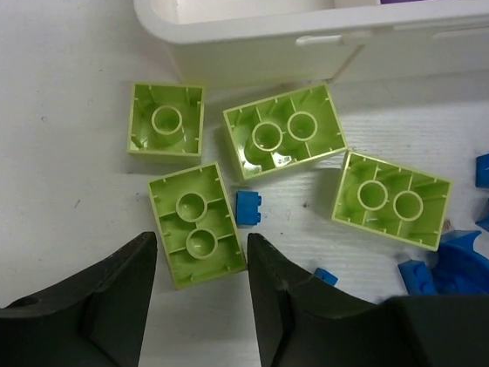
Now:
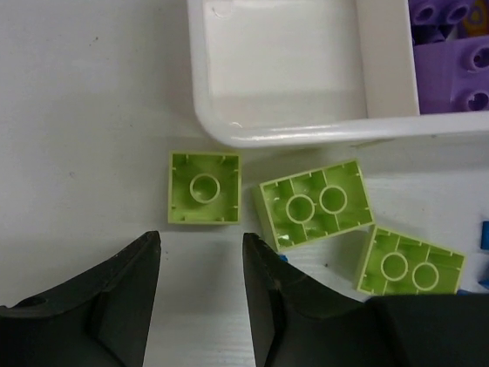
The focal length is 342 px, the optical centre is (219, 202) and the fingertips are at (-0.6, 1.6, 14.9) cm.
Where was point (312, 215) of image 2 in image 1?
[280, 143]
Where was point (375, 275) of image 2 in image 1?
[353, 207]
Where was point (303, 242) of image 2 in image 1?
[272, 169]
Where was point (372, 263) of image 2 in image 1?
[348, 193]
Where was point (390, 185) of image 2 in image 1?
[369, 120]
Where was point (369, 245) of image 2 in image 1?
[343, 172]
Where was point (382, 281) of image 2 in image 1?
[361, 212]
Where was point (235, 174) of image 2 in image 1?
[198, 106]
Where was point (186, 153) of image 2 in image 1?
[148, 84]
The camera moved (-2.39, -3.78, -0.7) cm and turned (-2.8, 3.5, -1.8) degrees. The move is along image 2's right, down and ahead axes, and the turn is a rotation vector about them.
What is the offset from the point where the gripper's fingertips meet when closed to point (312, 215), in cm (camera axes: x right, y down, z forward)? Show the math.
Same point in image 1: (280, 143)
Lens distortion: small
With the camera's turn undone = (280, 143) rotated by (2.8, -3.5, 1.8) degrees = (261, 128)
Parallax in y = 128 − 215 = -87 px
Pixels from centre = 128 − 202 = -74 px
Depth = (focal length × move down − pixels from centre × move ahead) ÷ parallax = (342 × (-3.78) − (-74) × (-0.7)) ÷ (-87) = (-1292.76 − 51.8) ÷ (-87) = -1344.56 ÷ (-87) = 15.5 cm
Right of the camera = (x − centre x) × depth ÷ focal length = (312 − 219) × 15.5 ÷ 342 = 4.2 cm
Down from the camera = (y − centre y) × depth ÷ focal length = (215 − 202) × 15.5 ÷ 342 = 0.6 cm
From the fingertips = (right, down, depth) − fingertips = (4.2, 0.6, 15.5) − (-0.6, 1.6, 14.9) = (4.8, -1.0, 0.6) cm
Between the fingers? maybe
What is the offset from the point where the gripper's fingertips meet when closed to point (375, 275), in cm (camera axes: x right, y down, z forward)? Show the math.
Same point in image 1: (353, 207)
Lens distortion: small
With the camera's turn undone = (353, 207) rotated by (2.8, -3.5, 1.8) degrees = (330, 194)
Parallax in y = 194 − 275 = -81 px
Pixels from centre = 194 − 202 = -8 px
Depth = (focal length × move down − pixels from centre × move ahead) ÷ parallax = (342 × (-3.78) − (-8) × (-0.7)) ÷ (-81) = (-1292.76 − 5.6) ÷ (-81) = -1298.36 ÷ (-81) = 16.0 cm
Right of the camera = (x − centre x) × depth ÷ focal length = (375 − 219) × 16.0 ÷ 342 = 7.3 cm
Down from the camera = (y − centre y) × depth ÷ focal length = (275 − 202) × 16.0 ÷ 342 = 3.4 cm
From the fingertips = (right, down, depth) − fingertips = (7.3, 3.4, 16.0) − (-0.6, 1.6, 14.9) = (7.9, 1.8, 1.1) cm
Between the fingers? no
